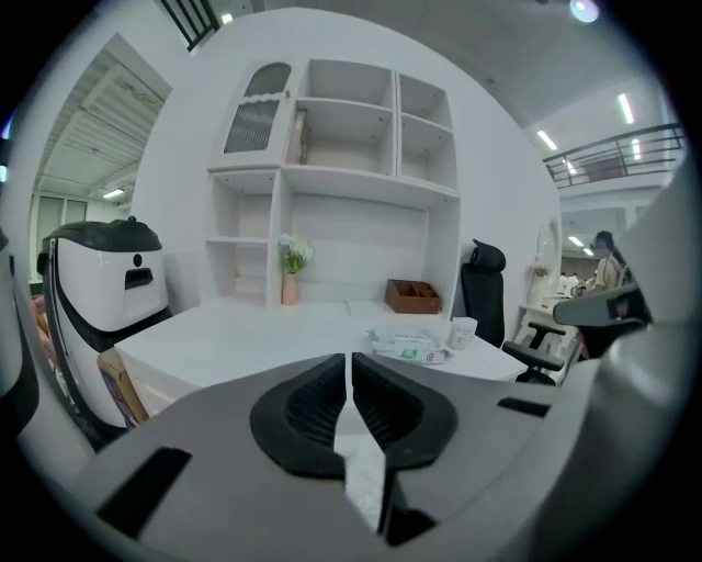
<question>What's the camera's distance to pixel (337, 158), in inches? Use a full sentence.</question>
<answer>The scene depth at pixel (337, 158) is 27.3 in.</answer>
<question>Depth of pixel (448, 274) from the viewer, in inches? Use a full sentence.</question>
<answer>From where the picture was taken, pixel (448, 274) is about 25.1 in away.</answer>
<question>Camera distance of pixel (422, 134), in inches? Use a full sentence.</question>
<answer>From where the picture was taken, pixel (422, 134) is about 22.5 in away.</answer>
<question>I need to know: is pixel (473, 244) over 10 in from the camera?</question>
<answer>Yep.</answer>
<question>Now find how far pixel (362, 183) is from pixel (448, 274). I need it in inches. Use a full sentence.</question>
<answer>The vector from pixel (448, 274) to pixel (362, 183) has a length of 19.9 in.</answer>
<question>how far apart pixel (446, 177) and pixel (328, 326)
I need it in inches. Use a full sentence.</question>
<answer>distance from pixel (446, 177) to pixel (328, 326) is roughly 30.8 in</answer>
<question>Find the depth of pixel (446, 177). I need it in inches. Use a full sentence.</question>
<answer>The camera is separated from pixel (446, 177) by 23.7 in.</answer>
